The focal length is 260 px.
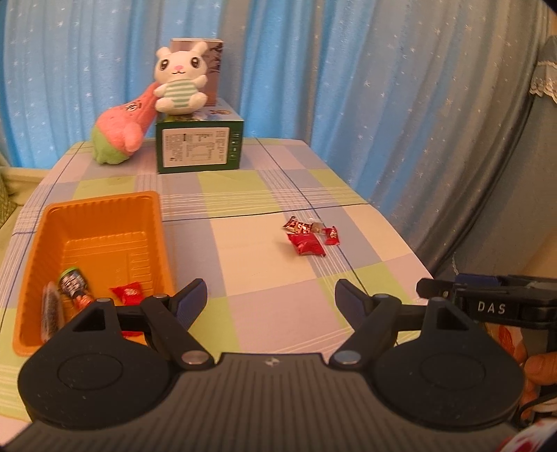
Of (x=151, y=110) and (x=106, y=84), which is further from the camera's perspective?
(x=106, y=84)

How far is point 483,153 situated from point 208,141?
48.89 inches

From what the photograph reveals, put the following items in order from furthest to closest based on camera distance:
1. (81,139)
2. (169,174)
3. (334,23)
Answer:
(81,139)
(334,23)
(169,174)

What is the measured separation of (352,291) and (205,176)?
52.3 centimetres

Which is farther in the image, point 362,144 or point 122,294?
point 362,144

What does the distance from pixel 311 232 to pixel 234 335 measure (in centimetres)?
25.8

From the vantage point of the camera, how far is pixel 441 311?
0.08m

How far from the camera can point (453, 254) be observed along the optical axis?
3.860ft

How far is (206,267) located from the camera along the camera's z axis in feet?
1.26

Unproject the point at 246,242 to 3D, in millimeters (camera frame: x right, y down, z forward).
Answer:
(-43, 38, 442)

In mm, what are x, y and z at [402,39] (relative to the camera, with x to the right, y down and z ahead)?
(453, -629, 659)

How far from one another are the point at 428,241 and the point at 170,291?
1.48 metres

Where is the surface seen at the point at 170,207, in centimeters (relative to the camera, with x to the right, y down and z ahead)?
(-19.5, -2.6, 47.5)

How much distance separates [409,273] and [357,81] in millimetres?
715

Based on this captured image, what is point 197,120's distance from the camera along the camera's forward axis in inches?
20.66

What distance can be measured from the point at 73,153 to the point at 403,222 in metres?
1.41

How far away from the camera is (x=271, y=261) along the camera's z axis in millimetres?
418

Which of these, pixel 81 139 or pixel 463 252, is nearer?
pixel 81 139

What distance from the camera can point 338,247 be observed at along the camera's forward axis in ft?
1.54

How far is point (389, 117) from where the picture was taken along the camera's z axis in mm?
875

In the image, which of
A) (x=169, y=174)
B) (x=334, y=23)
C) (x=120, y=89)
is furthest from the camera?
(x=120, y=89)

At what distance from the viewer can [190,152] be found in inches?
22.07

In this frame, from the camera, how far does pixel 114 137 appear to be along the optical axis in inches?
20.17
